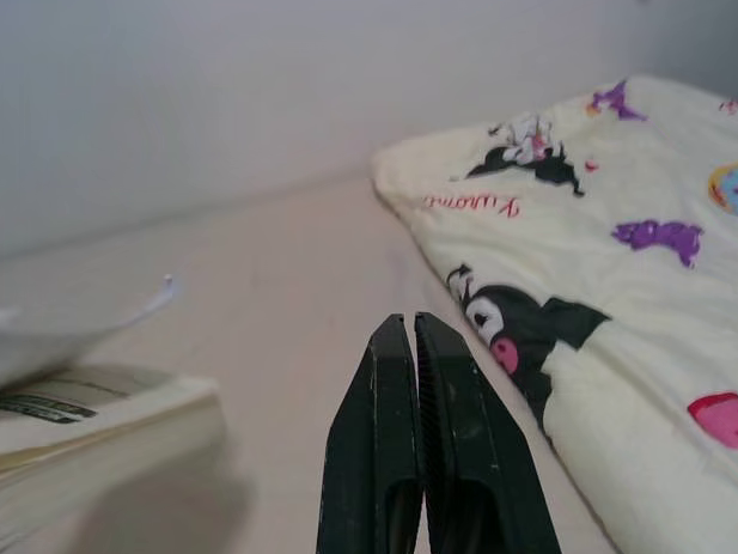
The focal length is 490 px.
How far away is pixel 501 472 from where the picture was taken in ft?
0.228

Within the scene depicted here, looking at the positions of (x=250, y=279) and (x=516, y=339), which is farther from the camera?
(x=250, y=279)

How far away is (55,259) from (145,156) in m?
0.253

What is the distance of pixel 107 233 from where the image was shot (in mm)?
921

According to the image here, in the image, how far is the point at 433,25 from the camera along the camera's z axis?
33.85 inches

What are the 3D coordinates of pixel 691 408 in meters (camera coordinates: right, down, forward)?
(0.276, 0.112, 0.414)

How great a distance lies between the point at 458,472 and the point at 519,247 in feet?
1.981

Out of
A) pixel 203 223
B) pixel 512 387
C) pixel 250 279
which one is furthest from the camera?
pixel 203 223

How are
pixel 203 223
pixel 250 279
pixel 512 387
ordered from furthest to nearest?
1. pixel 203 223
2. pixel 250 279
3. pixel 512 387

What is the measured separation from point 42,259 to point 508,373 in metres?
0.849

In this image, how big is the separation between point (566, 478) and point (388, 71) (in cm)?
73.3

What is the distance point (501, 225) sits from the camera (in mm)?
679

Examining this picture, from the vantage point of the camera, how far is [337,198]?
35.58 inches

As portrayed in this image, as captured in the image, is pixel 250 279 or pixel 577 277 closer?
pixel 577 277

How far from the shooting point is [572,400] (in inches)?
18.13

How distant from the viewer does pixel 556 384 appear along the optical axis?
0.480 m

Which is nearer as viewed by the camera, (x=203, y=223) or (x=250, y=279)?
(x=250, y=279)

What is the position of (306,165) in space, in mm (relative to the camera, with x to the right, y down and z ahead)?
(-122, -219, 946)

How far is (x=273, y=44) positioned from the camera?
2.688 ft

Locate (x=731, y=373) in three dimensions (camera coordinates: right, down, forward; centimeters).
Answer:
(32.9, 8.8, 43.9)

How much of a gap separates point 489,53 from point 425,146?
0.229 m

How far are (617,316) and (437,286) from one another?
23.1 centimetres

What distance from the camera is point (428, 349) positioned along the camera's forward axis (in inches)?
3.58
